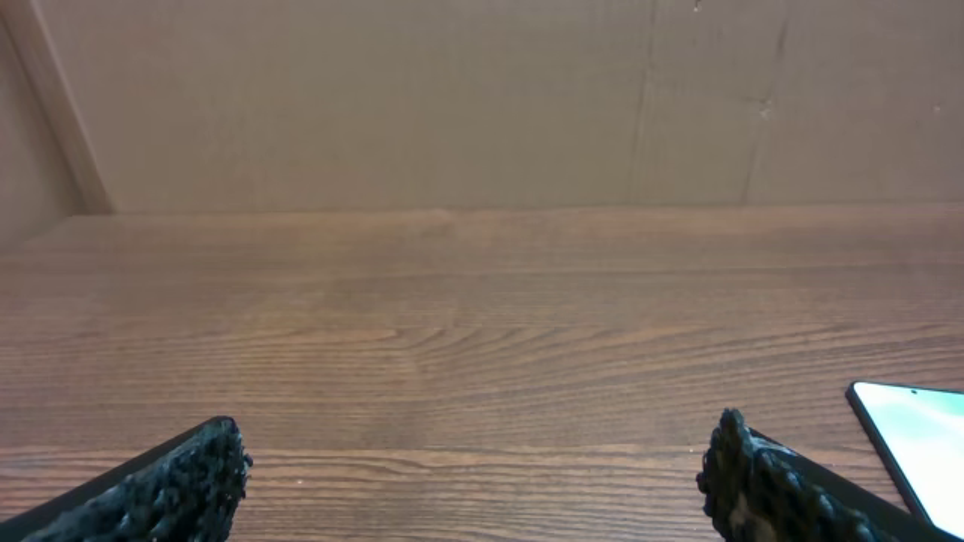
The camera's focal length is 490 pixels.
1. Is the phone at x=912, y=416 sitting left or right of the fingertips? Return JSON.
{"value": "right"}
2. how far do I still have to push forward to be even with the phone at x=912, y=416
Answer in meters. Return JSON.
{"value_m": 0.160}
